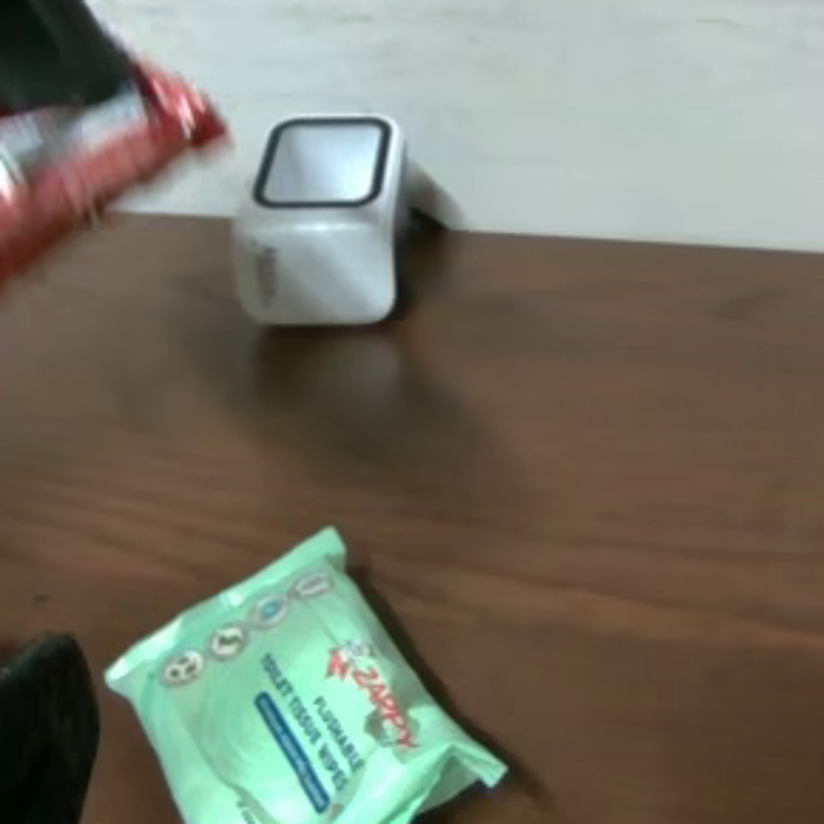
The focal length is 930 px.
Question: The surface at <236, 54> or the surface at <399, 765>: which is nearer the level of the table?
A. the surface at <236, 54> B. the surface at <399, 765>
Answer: B

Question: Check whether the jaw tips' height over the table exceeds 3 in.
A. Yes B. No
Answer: A

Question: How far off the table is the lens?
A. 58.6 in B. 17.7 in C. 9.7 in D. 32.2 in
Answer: C

